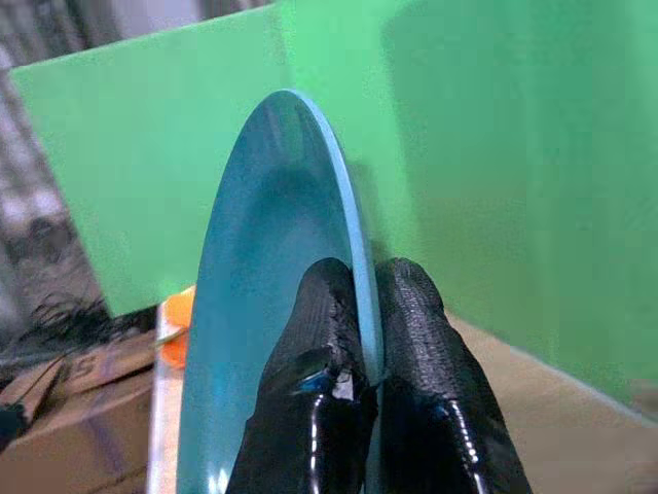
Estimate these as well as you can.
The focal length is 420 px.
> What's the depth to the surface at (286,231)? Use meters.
0.180 meters.
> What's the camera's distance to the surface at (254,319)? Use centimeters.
21.1 centimeters.
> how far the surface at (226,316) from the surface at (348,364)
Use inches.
6.9 inches.
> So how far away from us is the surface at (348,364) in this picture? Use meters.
0.061 meters.
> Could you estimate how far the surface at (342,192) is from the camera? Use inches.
3.4 inches.
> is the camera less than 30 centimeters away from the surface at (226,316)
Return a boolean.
True
